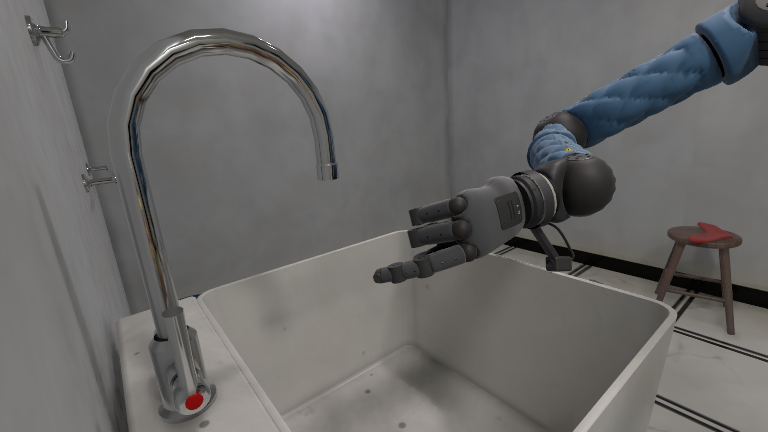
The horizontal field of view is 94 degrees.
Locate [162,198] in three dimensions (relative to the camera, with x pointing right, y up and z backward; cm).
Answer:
(-124.2, 9.8, -200.7)

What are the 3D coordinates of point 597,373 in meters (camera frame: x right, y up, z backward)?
(0.342, -0.252, -0.573)

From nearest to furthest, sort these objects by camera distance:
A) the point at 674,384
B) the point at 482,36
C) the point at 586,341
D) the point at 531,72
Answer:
1. the point at 586,341
2. the point at 674,384
3. the point at 531,72
4. the point at 482,36

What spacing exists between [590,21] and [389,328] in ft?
8.028

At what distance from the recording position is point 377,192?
295.1cm

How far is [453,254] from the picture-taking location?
33.4 cm

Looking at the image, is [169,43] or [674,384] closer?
[169,43]

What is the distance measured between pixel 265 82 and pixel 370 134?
34.42 inches

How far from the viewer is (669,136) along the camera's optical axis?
2.110 meters

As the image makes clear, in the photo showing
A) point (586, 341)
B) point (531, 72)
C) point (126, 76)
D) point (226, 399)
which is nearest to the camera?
point (126, 76)

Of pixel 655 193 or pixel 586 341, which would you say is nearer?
pixel 586 341

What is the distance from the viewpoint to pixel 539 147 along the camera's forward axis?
0.556m

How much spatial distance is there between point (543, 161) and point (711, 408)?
154.7 cm

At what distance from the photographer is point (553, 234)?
2.790m

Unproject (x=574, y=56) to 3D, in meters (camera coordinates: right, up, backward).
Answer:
(1.281, 1.072, -2.407)

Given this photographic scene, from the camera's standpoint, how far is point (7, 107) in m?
0.253

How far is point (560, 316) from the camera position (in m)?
0.607

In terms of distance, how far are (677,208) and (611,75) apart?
912 mm

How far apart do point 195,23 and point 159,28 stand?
0.185 metres

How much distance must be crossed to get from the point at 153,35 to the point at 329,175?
2.048 meters

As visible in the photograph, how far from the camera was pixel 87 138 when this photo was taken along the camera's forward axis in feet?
5.799

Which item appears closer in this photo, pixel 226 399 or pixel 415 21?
pixel 226 399

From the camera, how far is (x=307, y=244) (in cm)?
262.4
